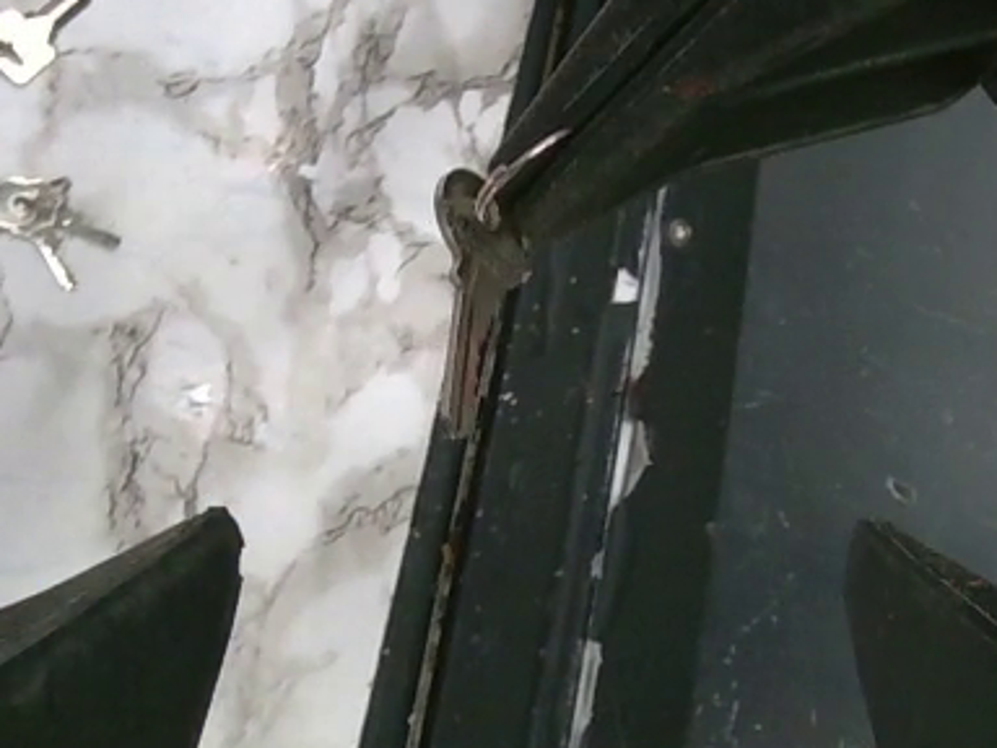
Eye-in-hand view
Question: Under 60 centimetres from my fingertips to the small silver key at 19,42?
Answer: Yes

